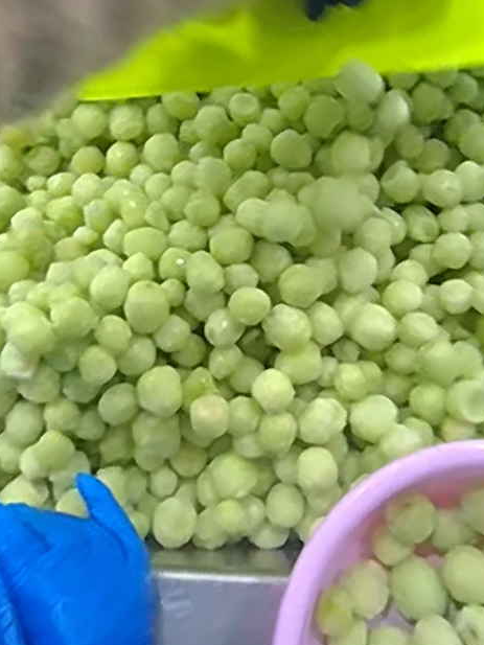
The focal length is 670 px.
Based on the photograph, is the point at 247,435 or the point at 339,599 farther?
the point at 247,435

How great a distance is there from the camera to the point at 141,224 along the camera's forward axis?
1.633ft

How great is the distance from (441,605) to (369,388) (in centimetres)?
15.4

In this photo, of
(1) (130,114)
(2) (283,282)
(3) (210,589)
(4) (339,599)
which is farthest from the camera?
(1) (130,114)

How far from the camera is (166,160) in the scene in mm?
532

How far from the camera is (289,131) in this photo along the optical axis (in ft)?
1.669

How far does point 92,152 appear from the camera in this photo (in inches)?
22.46

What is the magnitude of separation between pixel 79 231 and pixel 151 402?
0.493ft

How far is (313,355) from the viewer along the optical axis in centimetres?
48.6

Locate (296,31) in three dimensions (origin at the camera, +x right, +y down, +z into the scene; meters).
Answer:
(0.034, -0.182, 0.395)

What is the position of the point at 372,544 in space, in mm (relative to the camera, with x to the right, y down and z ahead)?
(74, 122, 398)

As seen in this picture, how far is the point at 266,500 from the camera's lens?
50.9 cm

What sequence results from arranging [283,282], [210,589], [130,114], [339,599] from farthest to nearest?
[130,114], [283,282], [210,589], [339,599]

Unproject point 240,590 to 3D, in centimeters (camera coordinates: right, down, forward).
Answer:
(0.0, 15.3, 42.1)

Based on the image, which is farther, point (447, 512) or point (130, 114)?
point (130, 114)

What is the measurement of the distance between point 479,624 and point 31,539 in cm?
24.2

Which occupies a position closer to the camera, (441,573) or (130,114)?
(441,573)

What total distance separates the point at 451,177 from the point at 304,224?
145mm

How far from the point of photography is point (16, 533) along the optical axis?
39.1cm

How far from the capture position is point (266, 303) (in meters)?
0.463

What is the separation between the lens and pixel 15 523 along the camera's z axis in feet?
1.298

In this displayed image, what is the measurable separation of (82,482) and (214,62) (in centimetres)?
27.4

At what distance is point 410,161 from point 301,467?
259mm
